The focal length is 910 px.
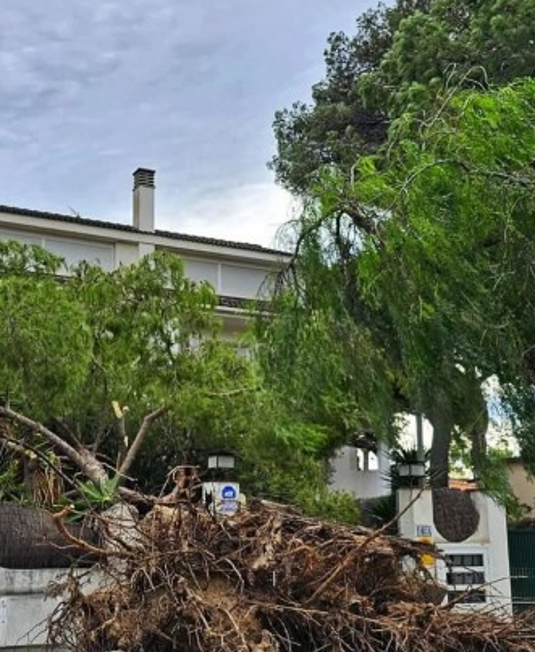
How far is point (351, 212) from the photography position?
8365 mm

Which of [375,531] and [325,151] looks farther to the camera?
[325,151]

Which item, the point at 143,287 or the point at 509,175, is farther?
the point at 143,287

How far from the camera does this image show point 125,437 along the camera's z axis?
572 inches

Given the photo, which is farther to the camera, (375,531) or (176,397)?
(176,397)

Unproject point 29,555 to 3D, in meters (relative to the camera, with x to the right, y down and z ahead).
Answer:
(-3.45, 3.34, 12.79)

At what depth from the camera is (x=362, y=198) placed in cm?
830

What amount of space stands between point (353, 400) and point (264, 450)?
231 inches

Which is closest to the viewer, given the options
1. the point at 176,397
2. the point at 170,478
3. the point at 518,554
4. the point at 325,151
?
the point at 170,478

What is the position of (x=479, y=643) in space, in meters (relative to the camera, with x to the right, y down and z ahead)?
(1.35, 2.03, 5.89)

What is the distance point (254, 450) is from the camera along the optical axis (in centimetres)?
1547

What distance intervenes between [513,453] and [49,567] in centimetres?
692

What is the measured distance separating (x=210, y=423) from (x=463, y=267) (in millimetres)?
7682

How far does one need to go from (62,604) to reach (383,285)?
12.9ft

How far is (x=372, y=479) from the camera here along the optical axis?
28.4 m

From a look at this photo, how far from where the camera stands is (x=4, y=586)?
40.3 ft

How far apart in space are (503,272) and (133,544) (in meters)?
3.91

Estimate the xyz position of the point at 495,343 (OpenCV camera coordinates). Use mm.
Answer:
(1933, 163, 8030)

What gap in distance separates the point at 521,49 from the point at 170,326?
9.20 m

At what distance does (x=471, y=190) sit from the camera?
311 inches

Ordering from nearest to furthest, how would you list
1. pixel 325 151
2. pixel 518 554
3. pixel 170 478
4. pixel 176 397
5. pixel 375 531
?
pixel 375 531, pixel 170 478, pixel 176 397, pixel 518 554, pixel 325 151

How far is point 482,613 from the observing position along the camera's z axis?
6205mm

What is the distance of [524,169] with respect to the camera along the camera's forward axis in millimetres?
8018
